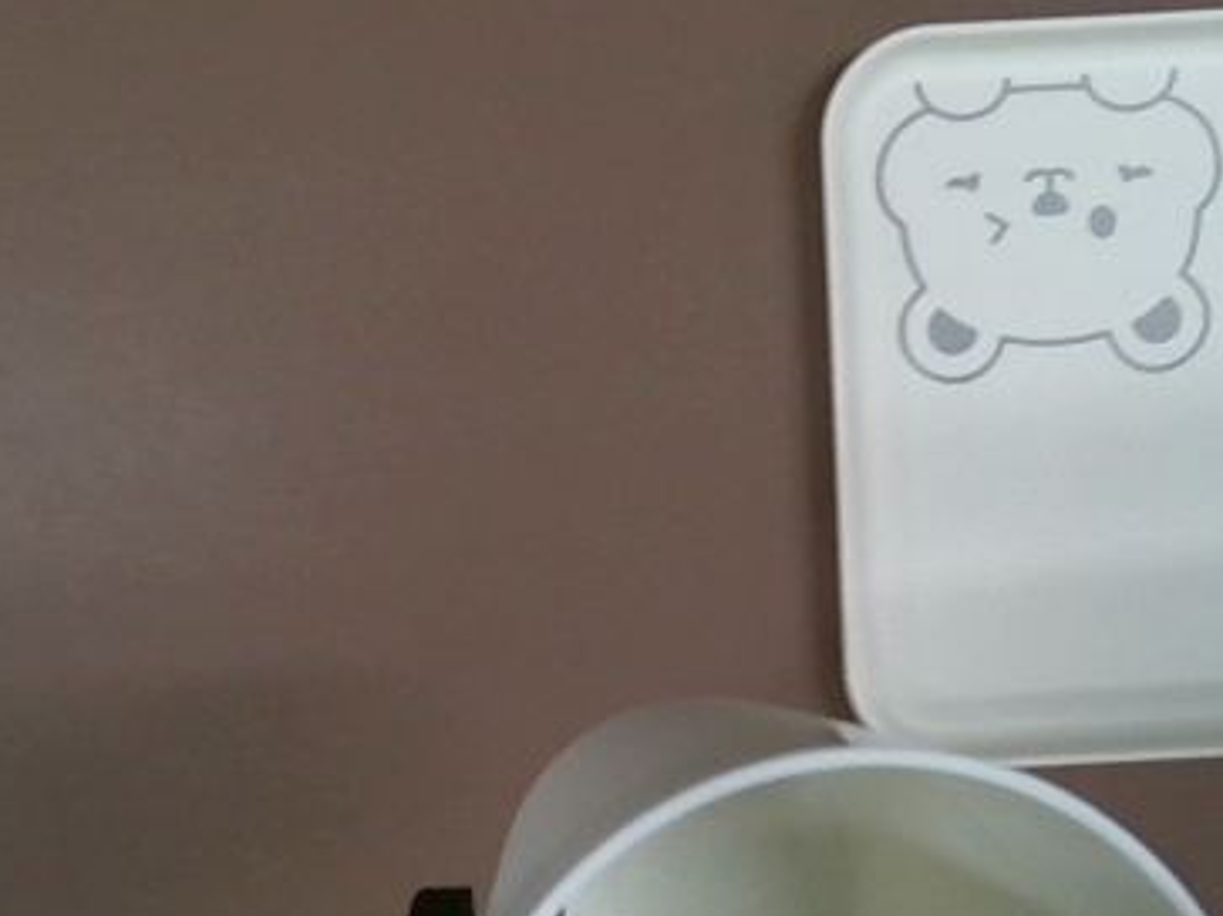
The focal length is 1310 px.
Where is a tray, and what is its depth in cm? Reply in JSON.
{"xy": [1207, 287], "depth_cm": 39.0}
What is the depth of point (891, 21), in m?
0.39
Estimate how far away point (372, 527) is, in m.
0.40
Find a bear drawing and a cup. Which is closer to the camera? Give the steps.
Bear drawing: pixel (1049, 203), depth ≈ 39.0 cm
Cup: pixel (773, 890), depth ≈ 19.7 cm
Depths: 19.7 < 39.0
Answer: cup
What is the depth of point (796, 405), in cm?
39.8
